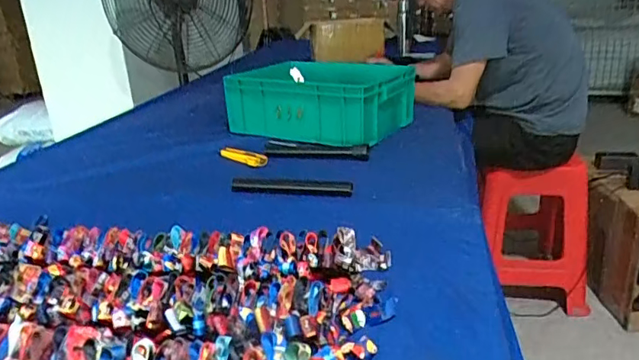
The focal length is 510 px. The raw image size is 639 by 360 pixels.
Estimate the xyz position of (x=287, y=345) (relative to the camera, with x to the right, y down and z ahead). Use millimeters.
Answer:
(-29, 153, 468)

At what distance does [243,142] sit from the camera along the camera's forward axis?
4.077ft

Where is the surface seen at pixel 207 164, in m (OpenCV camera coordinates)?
(-0.217, -0.030, 0.988)

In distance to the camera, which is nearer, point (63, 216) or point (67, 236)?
point (67, 236)

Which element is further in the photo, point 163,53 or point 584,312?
point 163,53

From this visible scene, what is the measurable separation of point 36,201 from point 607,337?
1.639 meters

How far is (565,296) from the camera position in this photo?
65.90 inches

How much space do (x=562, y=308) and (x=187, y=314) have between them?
156.1cm

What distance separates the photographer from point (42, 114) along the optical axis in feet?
8.493

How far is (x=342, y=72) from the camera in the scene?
3.899 ft

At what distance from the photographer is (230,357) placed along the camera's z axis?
1.557ft

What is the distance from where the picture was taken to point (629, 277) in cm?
164.8

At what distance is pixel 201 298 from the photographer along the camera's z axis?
58.7 cm

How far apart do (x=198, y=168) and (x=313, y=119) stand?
307 mm

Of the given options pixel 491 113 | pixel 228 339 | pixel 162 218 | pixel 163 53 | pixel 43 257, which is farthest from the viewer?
pixel 163 53

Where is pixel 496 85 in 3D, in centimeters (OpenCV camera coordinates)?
(50.1, -26.7, 144.5)

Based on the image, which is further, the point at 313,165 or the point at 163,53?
the point at 163,53

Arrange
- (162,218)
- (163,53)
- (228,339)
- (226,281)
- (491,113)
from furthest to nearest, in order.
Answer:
(163,53), (491,113), (162,218), (226,281), (228,339)

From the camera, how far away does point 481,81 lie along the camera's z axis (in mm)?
1389

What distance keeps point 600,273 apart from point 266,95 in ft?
4.051

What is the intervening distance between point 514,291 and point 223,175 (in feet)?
4.022

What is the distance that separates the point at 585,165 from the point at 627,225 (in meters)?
0.221

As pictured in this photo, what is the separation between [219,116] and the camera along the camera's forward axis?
1.273m
